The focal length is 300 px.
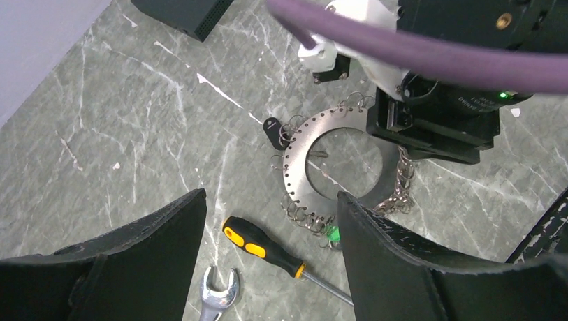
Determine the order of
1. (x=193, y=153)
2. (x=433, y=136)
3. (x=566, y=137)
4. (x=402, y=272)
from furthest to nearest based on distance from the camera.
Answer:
(x=193, y=153) → (x=566, y=137) → (x=433, y=136) → (x=402, y=272)

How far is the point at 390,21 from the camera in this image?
0.20 m

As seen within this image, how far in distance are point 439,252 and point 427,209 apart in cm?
25.5

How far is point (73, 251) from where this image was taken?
7.5 cm

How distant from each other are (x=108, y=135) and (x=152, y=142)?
0.286ft

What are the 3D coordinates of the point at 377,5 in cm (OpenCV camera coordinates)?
(6.0, -9.9, 19.2)

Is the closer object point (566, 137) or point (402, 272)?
point (402, 272)

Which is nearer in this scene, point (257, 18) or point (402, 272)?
point (402, 272)

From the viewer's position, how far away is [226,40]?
1.452 ft

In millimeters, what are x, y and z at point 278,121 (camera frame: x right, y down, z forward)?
(-7, -49, 375)

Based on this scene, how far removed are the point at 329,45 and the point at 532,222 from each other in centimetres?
25.7

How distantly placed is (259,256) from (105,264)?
0.881 ft

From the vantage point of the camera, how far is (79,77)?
1.692ft

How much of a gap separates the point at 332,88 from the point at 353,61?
0.144ft

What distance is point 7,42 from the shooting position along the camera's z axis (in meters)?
0.48

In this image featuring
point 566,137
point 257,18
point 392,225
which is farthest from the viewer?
point 257,18

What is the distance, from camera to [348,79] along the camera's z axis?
37.0cm

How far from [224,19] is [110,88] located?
0.22m

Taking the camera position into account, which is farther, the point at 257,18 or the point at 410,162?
the point at 257,18

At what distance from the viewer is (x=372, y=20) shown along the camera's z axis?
19.0 centimetres

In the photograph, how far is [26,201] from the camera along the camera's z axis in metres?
0.47

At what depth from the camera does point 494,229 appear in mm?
285

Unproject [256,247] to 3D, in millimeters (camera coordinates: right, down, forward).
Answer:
(-30, 92, 320)
